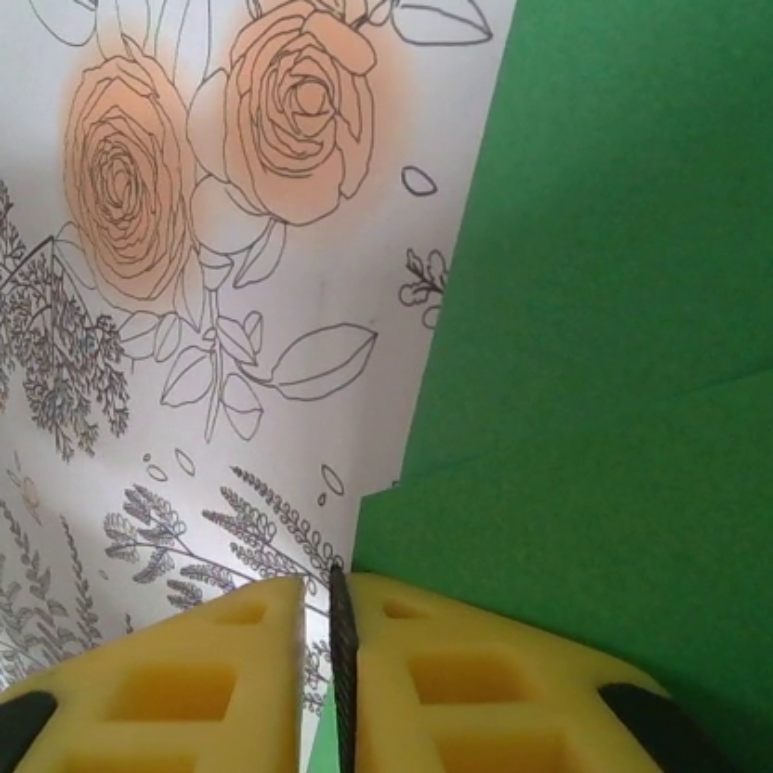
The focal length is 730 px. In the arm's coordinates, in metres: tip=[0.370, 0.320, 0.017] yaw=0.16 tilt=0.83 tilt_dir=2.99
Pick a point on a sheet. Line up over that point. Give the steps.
Sheet: at (95, 168)
Where the gripper would land: (349, 593)
Error right in the image ≈ -0.056 m
Error up in the image ≈ 0.056 m
Image right, in the arm's axes = (cos(yaw), sin(yaw)) = (cos(0.16), sin(0.16)) = (0.987, 0.159)
Image up, in the arm's axes = (-sin(yaw), cos(yaw)) = (-0.159, 0.987)
Move = error right × image right + error up × image up = -0.056 × (0.987, 0.159) + 0.056 × (-0.159, 0.987) = (-0.064, 0.046) m
Goal = tip + move = (0.370, 0.320) + (-0.064, 0.046) = (0.306, 0.366) m
Length of the move = √((-0.064)² + 0.046²) = 0.079 m
Lined up already (within 0.02 m)? 0.079 ≥ 0.02, so no
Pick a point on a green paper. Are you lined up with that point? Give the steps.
Green paper: at (686, 214)
Where the gripper would land: (349, 593)
Error right in the image ≈ 0.039 m
Error up in the image ≈ 0.051 m
Image right, in the arm's axes = (cos(yaw), sin(yaw)) = (cos(0.16), sin(0.16)) = (0.987, 0.159)
Image up, in the arm's axes = (-sin(yaw), cos(yaw)) = (-0.159, 0.987)
Move = error right × image right + error up × image up = 0.039 × (0.987, 0.159) + 0.051 × (-0.159, 0.987) = (0.030, 0.057) m
Goal = tip + move = (0.370, 0.320) + (0.030, 0.057) = (0.400, 0.377) m
Length of the move = √(0.030² + 0.057²) = 0.064 m
Lined up (within 0.02 m)? 0.064 ≥ 0.02, so no
